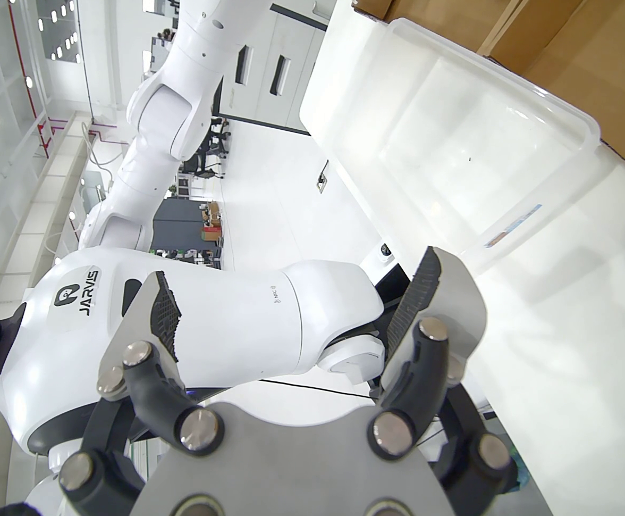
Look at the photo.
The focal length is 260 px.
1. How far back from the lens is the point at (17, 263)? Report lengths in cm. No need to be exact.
about 347 cm
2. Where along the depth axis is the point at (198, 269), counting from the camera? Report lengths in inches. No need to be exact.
about 18 in
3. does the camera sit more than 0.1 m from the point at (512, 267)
yes
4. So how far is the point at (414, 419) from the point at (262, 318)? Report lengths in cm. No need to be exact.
about 40 cm
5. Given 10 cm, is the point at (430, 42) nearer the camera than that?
no
